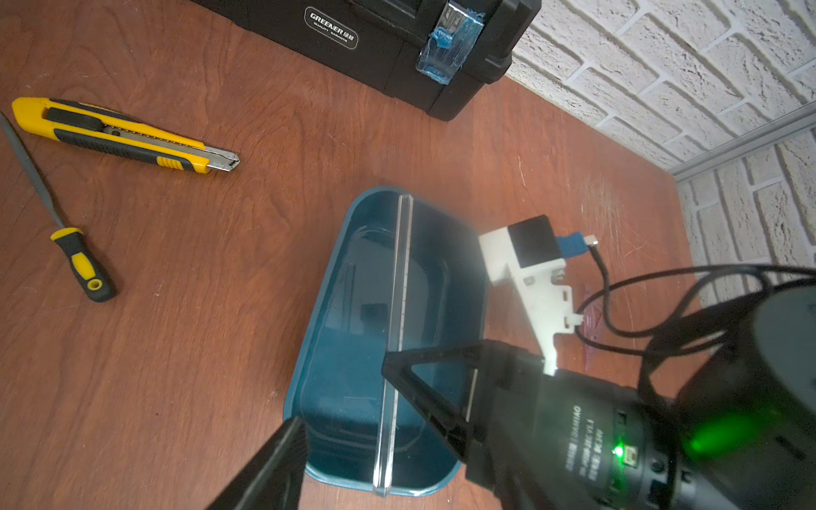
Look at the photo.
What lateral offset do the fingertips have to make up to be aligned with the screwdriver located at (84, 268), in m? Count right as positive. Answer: -0.249
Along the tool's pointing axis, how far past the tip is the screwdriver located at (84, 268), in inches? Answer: 5.2
